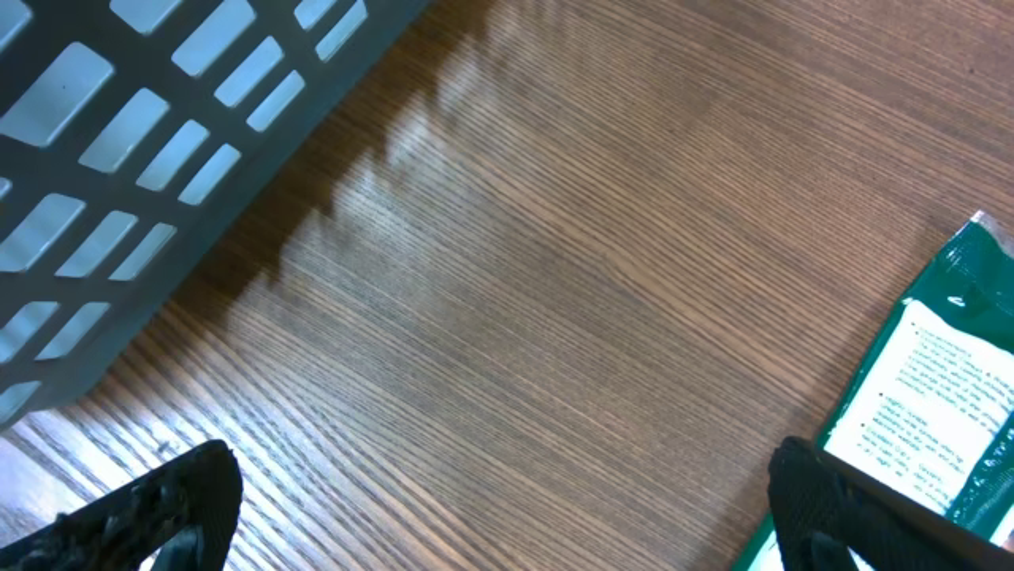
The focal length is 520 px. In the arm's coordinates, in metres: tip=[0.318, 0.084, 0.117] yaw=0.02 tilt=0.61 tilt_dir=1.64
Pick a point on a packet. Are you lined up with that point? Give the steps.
Packet: at (921, 422)
Where the gripper would land if lowered vertically: (518, 410)
Error right in the picture ≈ 0.162 m
Error up in the picture ≈ -0.002 m
Picture right, in the arm's axes = (cos(yaw), sin(yaw)) = (cos(0.02), sin(0.02)) = (1.000, 0.020)
Picture up, in the arm's axes = (-sin(yaw), cos(yaw)) = (-0.020, 1.000)
Move = error right × picture right + error up × picture up = 0.162 × (1.000, 0.020) + (-0.002) × (-0.020, 1.000) = (0.162, 0.001) m
New position = tip + move = (0.318, 0.084) + (0.162, 0.001) = (0.480, 0.085) m
Length of the move = √(0.162² + 0.001²) = 0.162 m
Lined up (within 0.02 m)? 0.162 ≥ 0.02, so no
